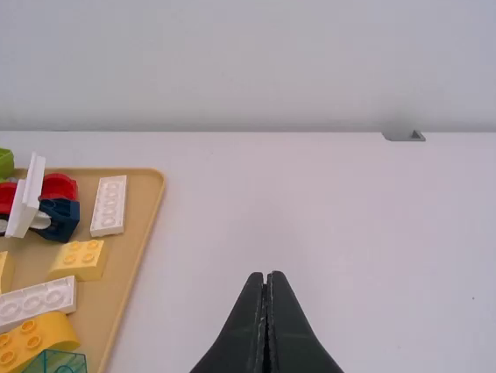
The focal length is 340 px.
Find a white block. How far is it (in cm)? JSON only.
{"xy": [108, 219], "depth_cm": 37.0}
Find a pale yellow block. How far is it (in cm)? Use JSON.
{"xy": [82, 260], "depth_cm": 30.5}
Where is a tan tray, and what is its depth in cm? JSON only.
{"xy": [102, 298], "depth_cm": 29.7}
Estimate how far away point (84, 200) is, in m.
0.41
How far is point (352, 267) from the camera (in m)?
0.34
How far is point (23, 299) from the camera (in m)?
0.28
